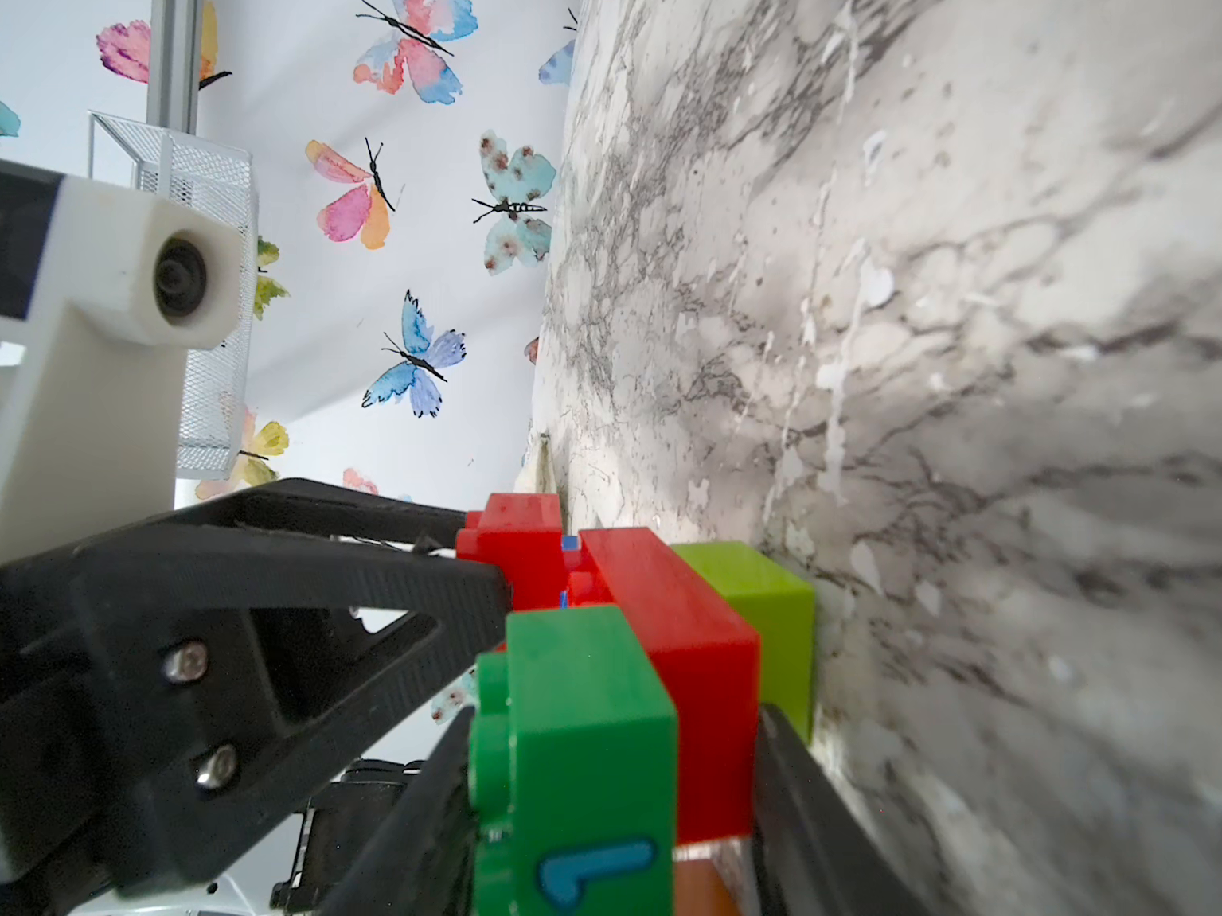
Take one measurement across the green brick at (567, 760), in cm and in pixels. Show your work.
Real size ≈ 2.5 cm
Opposite edges: (470, 760), (676, 760)
Size in the image = 676 - 470 = 206 px
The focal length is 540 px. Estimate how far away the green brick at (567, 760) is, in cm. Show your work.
Distance = focal length · real size / size in the image = 540 · 2.5 / 206 = 6.6 cm
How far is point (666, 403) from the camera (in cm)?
19.8
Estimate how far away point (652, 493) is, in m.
0.202
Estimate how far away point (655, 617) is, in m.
0.087
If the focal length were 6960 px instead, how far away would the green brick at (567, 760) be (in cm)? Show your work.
Distance = focal length · real size / size in the image = 6960 · 2.5 / 206 = 84.5 cm
